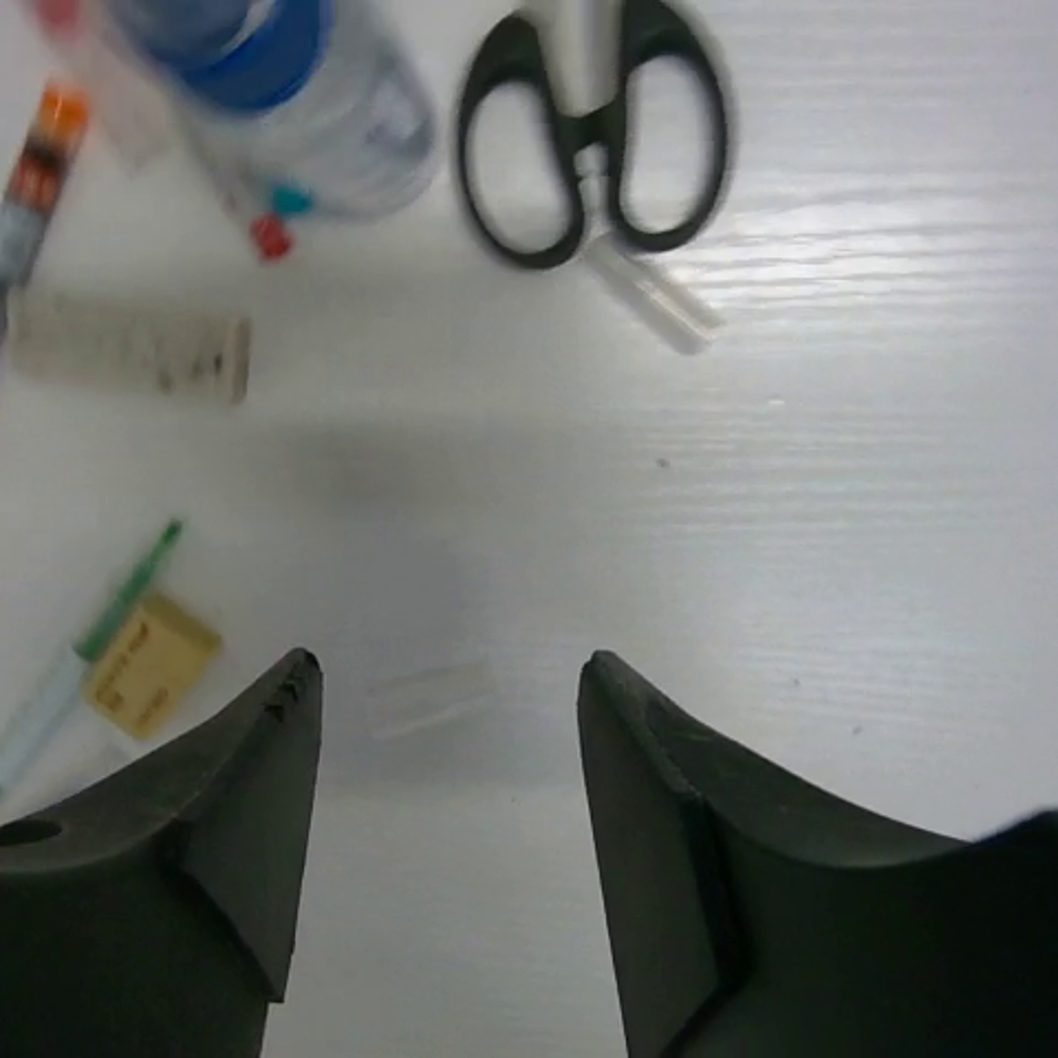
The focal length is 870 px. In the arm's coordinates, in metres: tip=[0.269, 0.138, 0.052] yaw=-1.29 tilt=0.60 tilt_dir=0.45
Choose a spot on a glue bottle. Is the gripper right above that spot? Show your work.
Glue bottle: pixel (305, 89)
Where the gripper would land: (481, 565)
Error right in the picture: about -0.015 m
Error up in the picture: about 0.086 m
Picture right, in the arm's axes = (cos(yaw), sin(yaw)) = (cos(-1.29), sin(-1.29)) = (0.277, -0.961)
Picture up, in the arm's axes = (-sin(yaw), cos(yaw)) = (0.961, 0.277)
Move = error right * picture right + error up * picture up = -0.015 * (0.277, -0.961) + 0.086 * (0.961, 0.277) = (0.078, 0.038) m
New position = tip + move = (0.269, 0.138) + (0.078, 0.038) = (0.347, 0.176) m
Distance to move = sqrt(0.078^2 + 0.038^2) = 0.087 m
Lined up (within 0.02 m)? 0.087 >= 0.02, so no
